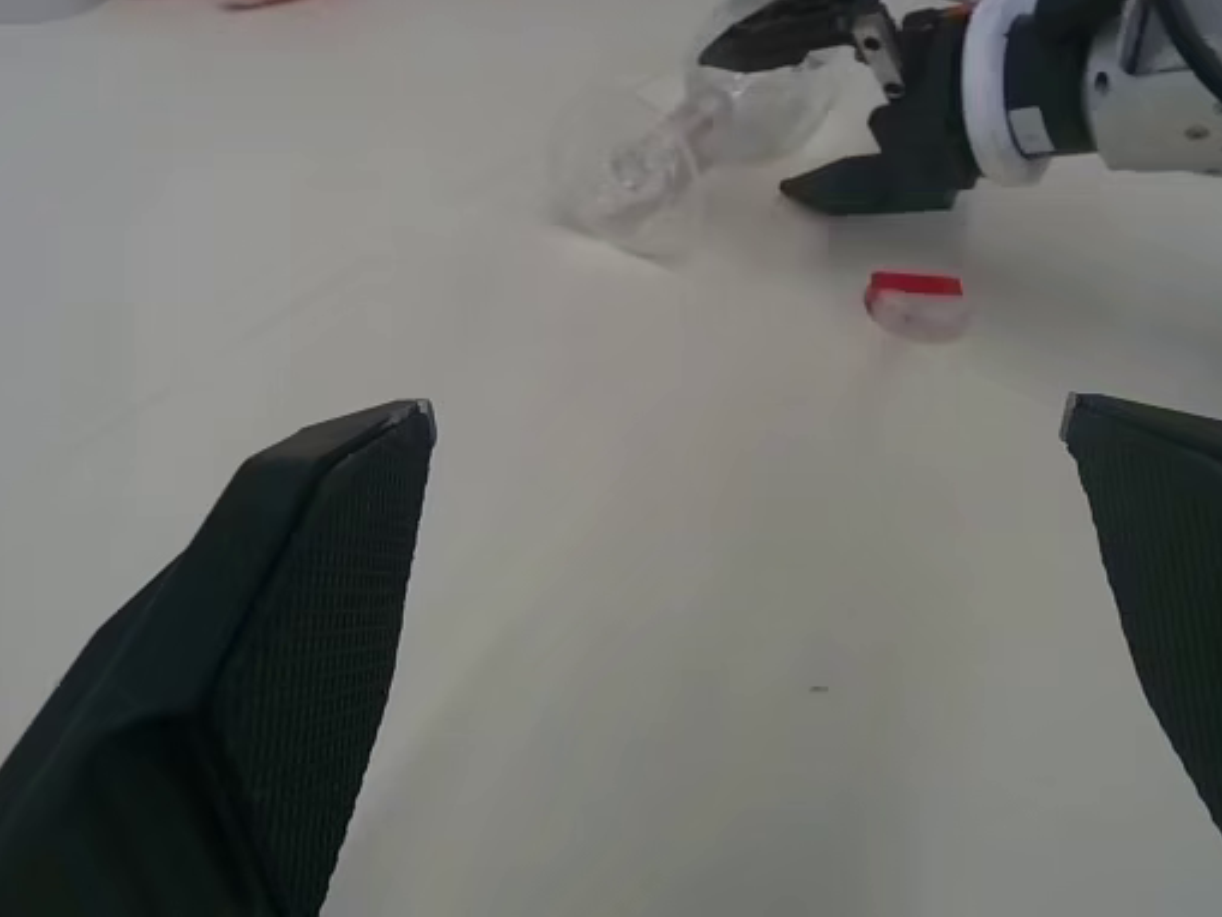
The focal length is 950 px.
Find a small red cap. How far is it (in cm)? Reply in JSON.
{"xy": [915, 298], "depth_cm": 36.3}
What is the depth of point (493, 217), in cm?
39.3
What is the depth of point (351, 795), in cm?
7.7
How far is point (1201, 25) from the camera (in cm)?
24.9
